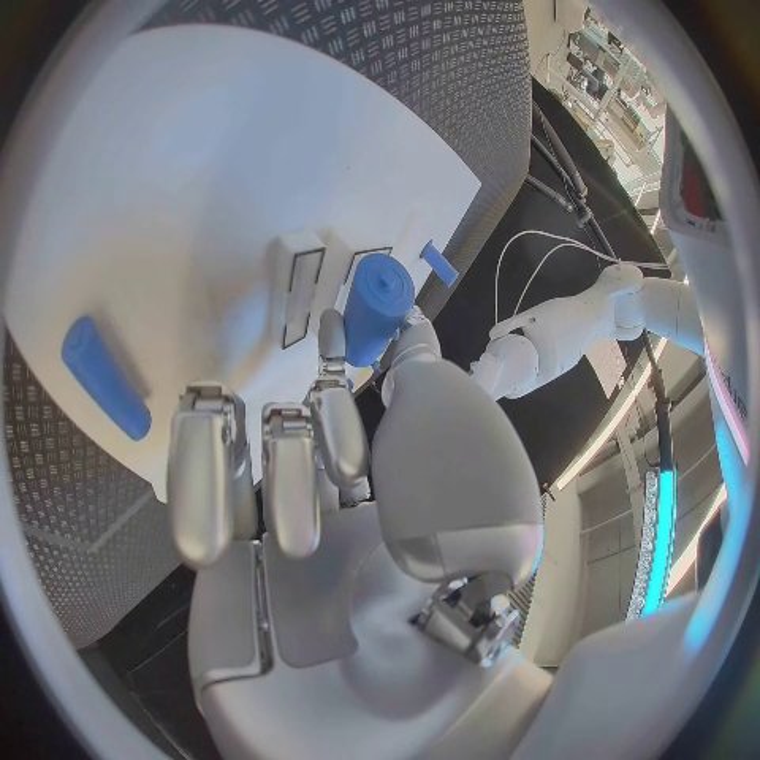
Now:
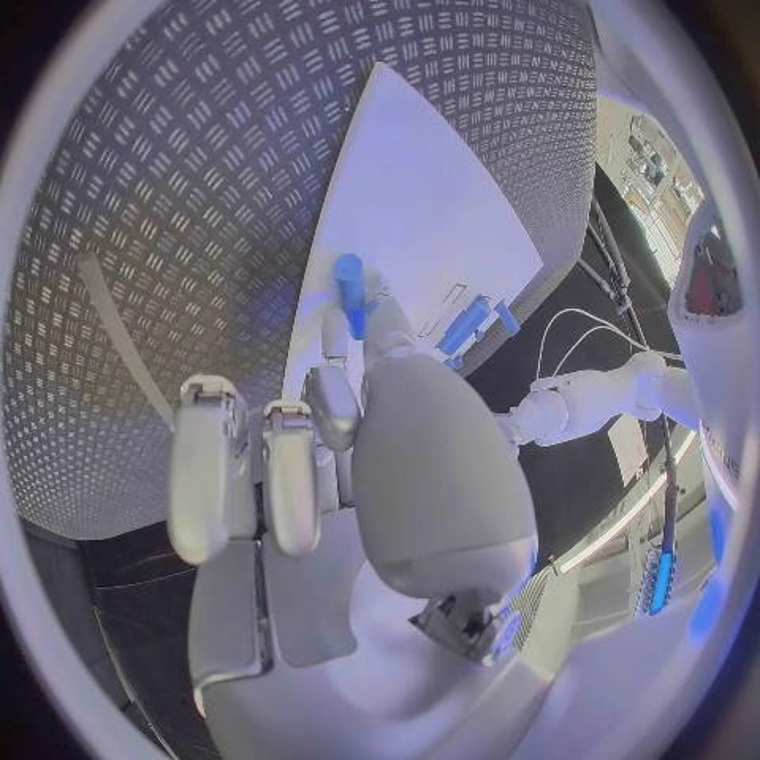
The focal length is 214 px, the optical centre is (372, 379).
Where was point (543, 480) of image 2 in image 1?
[524, 412]
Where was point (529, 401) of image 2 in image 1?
[490, 352]
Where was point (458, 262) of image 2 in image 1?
[299, 215]
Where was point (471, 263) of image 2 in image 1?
[333, 207]
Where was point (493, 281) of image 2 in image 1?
[401, 220]
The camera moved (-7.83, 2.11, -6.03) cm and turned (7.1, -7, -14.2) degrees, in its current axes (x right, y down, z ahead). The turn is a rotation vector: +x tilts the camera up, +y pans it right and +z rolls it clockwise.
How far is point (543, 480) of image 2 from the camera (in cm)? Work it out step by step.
Same point in image 1: (524, 412)
Lens distortion: too large to triangulate
Depth by eye ≈ 85.7 cm
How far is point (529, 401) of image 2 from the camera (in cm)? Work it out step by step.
Same point in image 1: (490, 352)
Lens distortion: too large to triangulate
Depth by eye ≈ 34.9 cm
